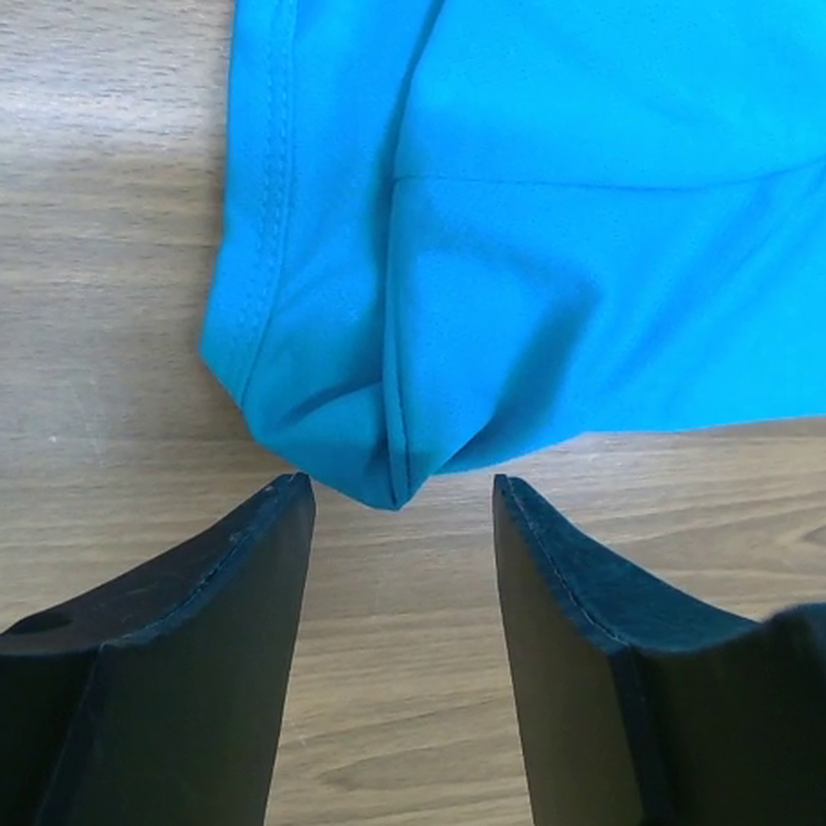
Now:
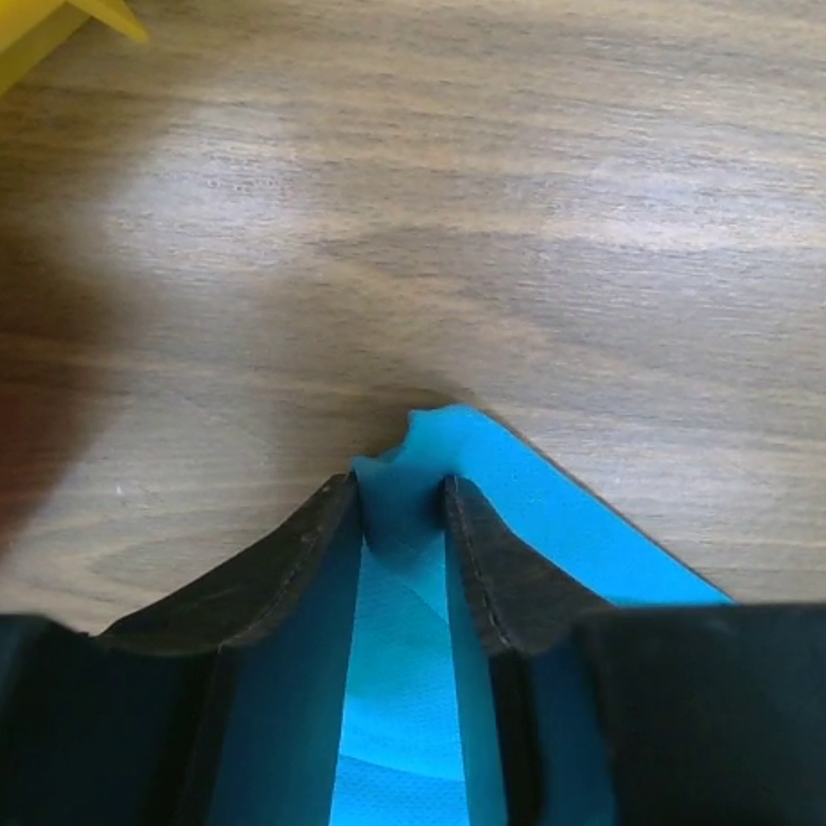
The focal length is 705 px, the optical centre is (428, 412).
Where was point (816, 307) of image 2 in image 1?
out of view
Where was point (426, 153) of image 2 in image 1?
out of view
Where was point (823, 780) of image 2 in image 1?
on the gripper
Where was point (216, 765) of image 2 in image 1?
on the gripper
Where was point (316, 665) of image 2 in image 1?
on the gripper
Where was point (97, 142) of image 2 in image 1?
out of view
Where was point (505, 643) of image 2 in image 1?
on the gripper
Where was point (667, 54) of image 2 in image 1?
out of view
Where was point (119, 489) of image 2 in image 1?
out of view
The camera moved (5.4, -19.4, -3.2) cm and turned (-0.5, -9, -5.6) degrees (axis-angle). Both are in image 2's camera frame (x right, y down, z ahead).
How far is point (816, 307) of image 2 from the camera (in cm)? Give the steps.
In image 1: out of view, so can't triangulate
Depth by eye ≈ 15.1 cm
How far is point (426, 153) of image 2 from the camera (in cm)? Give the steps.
In image 1: out of view, so can't triangulate
Depth by eye ≈ 13.5 cm
